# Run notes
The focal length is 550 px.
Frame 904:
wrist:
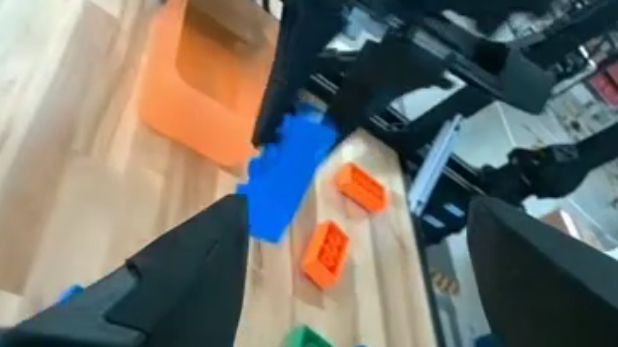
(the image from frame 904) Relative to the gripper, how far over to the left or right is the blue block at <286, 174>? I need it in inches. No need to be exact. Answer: 1 inch left
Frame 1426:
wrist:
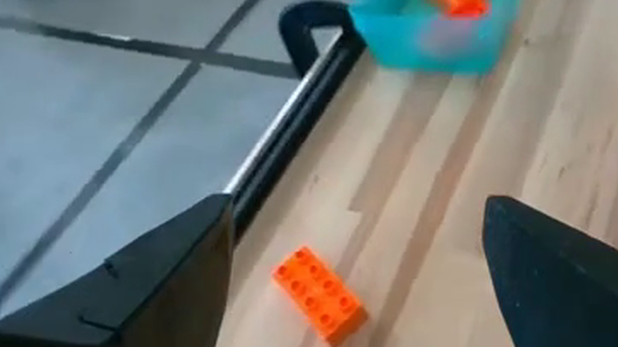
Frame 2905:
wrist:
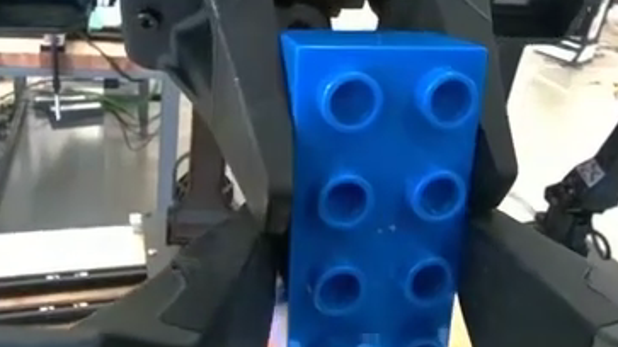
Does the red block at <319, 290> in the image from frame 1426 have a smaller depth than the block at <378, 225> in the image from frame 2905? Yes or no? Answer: No
